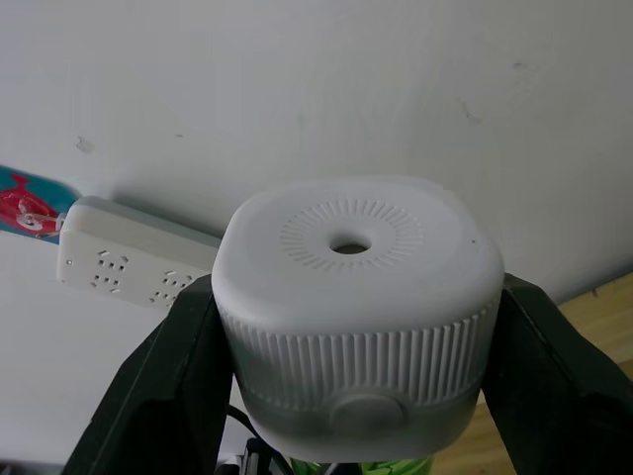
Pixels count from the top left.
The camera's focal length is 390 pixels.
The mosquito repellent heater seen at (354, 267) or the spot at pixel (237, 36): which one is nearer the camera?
mosquito repellent heater seen at (354, 267)
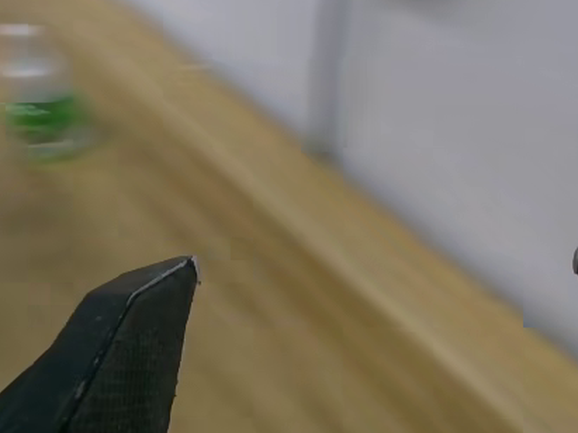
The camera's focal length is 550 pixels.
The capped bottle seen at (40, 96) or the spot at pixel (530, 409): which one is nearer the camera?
spot at pixel (530, 409)
